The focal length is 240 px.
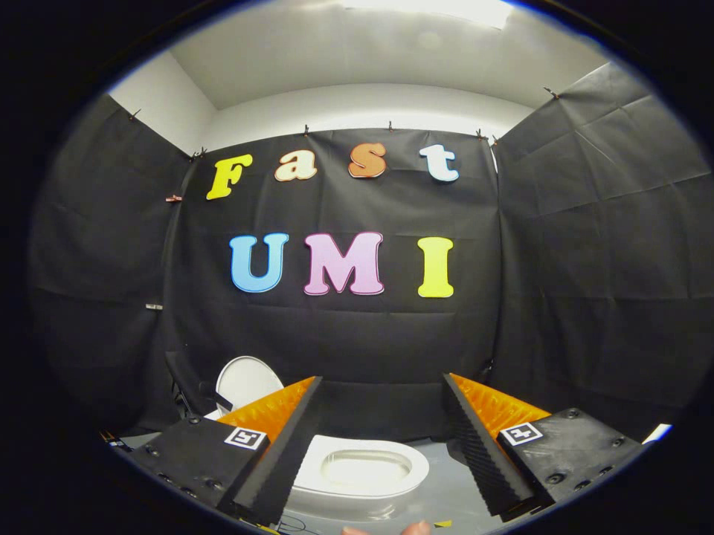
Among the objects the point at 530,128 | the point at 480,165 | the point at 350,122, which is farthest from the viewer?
the point at 350,122

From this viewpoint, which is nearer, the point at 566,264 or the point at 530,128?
the point at 566,264

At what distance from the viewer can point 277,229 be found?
1155mm

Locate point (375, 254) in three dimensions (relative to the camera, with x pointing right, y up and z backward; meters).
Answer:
(0.086, 0.069, -1.099)

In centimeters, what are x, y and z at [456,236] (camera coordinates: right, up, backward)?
(46.9, 17.1, -106.4)

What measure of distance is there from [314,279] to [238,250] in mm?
469

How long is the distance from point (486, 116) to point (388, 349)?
181.4 cm

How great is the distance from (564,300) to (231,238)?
157.4cm

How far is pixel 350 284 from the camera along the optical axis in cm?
109.5

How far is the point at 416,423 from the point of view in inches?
38.71

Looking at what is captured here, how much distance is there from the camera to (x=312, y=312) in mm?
1093

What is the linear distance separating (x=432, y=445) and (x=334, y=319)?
3.520 feet

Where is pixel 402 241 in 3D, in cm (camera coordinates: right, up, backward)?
(21.0, 14.1, -109.3)

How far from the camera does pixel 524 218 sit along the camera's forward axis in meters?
0.87

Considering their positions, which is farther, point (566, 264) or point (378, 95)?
point (378, 95)

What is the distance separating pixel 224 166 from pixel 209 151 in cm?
30.9

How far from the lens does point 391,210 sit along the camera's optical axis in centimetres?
111.8

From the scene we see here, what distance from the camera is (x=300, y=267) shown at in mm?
1124

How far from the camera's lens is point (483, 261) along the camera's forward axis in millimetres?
1035

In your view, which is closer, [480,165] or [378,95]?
[480,165]

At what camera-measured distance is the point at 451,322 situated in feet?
3.34

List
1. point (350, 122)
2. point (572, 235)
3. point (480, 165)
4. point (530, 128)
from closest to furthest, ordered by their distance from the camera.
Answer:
point (572, 235), point (530, 128), point (480, 165), point (350, 122)

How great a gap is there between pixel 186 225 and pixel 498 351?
1952 millimetres
